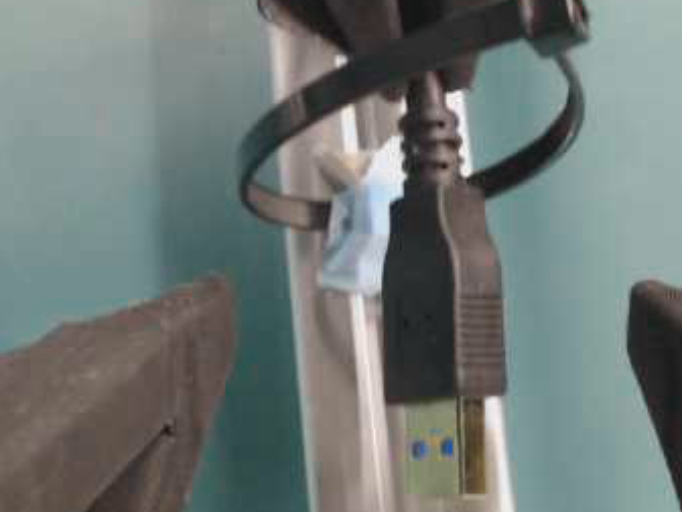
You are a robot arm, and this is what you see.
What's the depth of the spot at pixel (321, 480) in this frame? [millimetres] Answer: Approximately 184 mm.
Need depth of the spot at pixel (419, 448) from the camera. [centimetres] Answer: Around 16 cm.
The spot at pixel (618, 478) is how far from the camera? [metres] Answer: Around 0.21 m.
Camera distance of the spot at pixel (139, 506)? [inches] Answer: I'd estimate 5 in.
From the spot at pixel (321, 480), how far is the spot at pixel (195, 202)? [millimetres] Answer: That's roughly 60 mm.
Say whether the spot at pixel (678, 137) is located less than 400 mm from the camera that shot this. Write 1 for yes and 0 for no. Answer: 1
